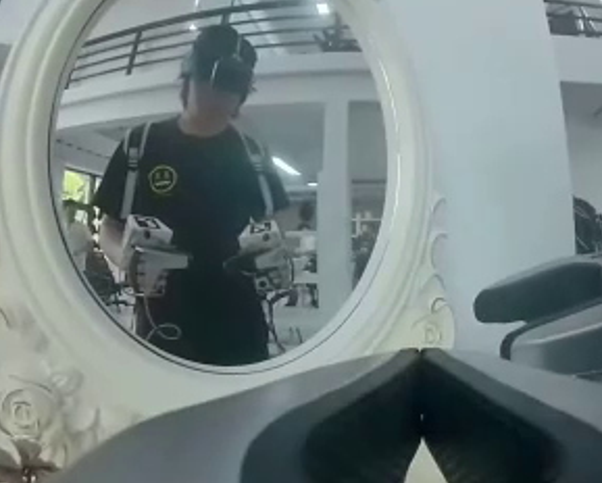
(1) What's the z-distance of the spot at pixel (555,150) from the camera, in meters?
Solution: Approximately 0.71 meters.
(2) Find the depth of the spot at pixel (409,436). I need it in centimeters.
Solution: Approximately 10 centimeters.
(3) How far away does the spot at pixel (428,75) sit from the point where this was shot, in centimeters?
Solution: Approximately 78 centimeters.
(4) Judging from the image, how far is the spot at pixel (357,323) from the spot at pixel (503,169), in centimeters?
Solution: Approximately 64 centimeters.
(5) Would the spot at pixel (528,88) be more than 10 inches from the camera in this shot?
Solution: Yep.
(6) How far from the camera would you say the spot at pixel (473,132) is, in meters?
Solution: Approximately 0.75 meters.
